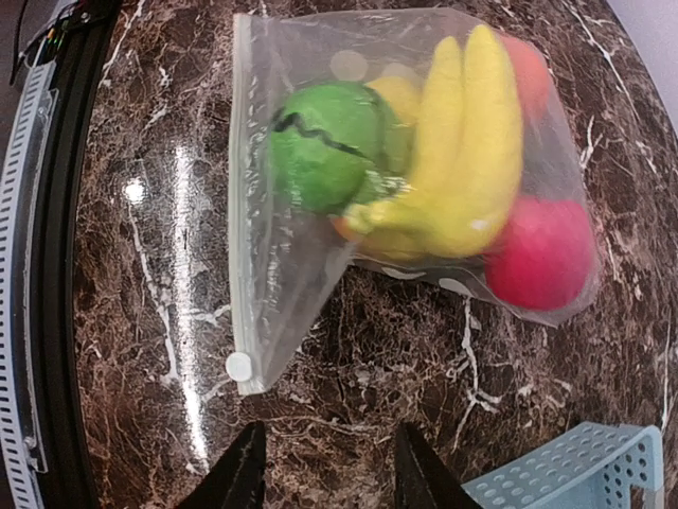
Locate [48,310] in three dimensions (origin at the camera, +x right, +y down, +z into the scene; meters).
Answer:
(-0.258, 0.050, 0.262)

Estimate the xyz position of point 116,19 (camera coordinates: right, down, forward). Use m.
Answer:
(-0.262, -0.290, 0.328)

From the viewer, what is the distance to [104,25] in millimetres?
326

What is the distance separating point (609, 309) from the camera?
266mm

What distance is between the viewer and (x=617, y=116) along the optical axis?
0.307m

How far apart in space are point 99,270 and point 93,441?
5.96 inches

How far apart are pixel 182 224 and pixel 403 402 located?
0.728ft

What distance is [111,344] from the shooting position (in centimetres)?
25.9

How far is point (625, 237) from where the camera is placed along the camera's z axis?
28.0 cm

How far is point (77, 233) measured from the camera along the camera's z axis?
0.276m

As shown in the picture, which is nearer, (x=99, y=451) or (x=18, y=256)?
(x=99, y=451)

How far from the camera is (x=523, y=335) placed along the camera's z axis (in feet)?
0.863

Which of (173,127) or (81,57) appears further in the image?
(81,57)

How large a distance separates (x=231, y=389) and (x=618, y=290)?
14.04 inches

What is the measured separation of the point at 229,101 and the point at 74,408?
311mm

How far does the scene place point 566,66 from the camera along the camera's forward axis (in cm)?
31.8

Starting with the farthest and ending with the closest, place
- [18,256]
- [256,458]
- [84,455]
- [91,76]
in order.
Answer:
1. [91,76]
2. [18,256]
3. [84,455]
4. [256,458]
